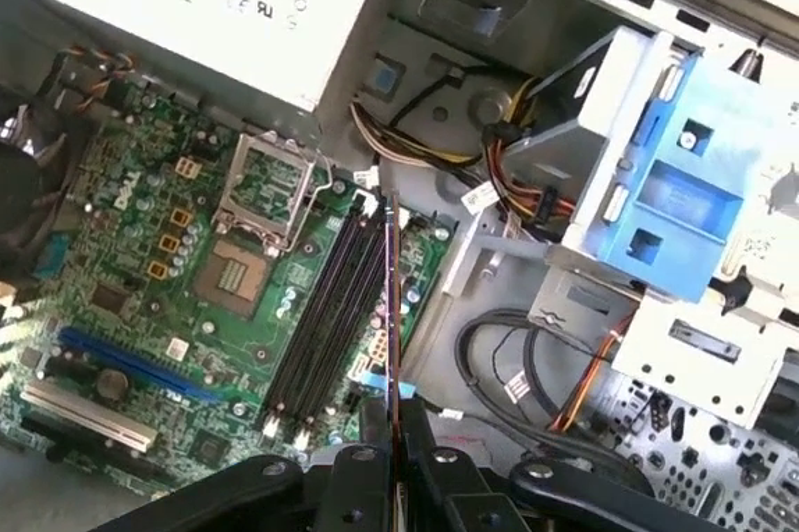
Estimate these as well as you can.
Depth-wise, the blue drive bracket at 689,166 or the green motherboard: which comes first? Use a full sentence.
In the depth comparison of the blue drive bracket at 689,166 and the green motherboard, the closer one is the blue drive bracket.
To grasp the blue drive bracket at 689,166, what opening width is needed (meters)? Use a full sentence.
The blue drive bracket at 689,166 has a width of 0.045 metres.
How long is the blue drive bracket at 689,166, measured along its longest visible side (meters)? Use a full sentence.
The overall length of the blue drive bracket at 689,166 works out to 0.082 metres.
